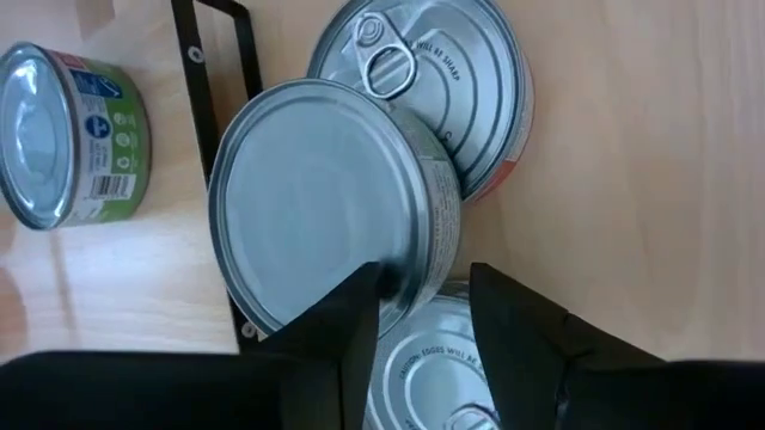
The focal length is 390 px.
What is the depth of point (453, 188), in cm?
12.0
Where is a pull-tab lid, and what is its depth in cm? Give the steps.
Pixel: (36, 120)
Opposite edges: (37, 48), (37, 228)
Size in pixels = 228 - 48 = 180 px
Real size ≈ 8.1 cm
Depth = focal length × real size / size in pixels = 390 × 8.1 / 180 = 17.6 cm
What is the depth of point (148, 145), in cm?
18.6
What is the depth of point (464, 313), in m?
0.131
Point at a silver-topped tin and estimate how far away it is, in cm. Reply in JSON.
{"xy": [426, 53], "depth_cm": 13.1}
